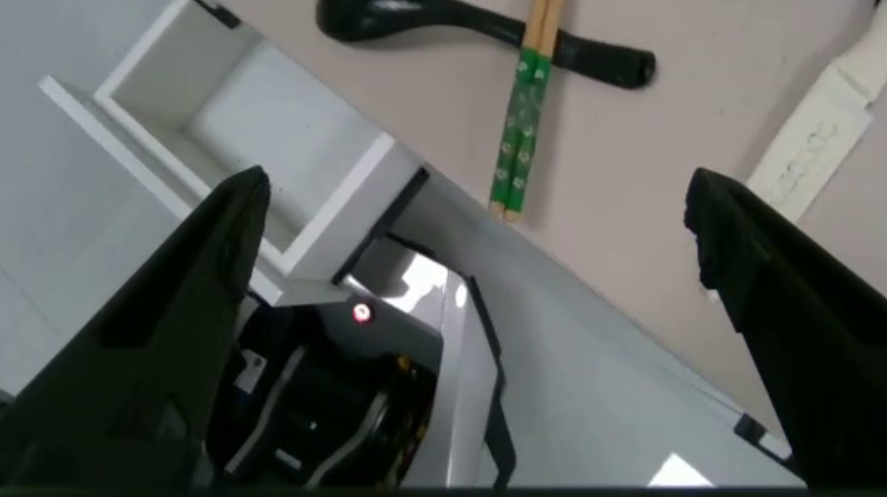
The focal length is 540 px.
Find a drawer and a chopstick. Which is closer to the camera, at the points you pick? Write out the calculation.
Drawer: at (207, 107), depth: about 74.8 cm
Chopstick: at (533, 32), depth: about 23.9 cm
Comparison: 23.9 < 74.8
Closer to the camera: chopstick
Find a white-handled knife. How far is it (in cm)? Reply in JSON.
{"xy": [829, 122], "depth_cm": 22.5}
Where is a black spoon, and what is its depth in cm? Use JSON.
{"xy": [376, 4], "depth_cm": 24.7}
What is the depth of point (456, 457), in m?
0.722
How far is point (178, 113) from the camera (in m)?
0.729
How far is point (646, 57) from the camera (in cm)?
24.0
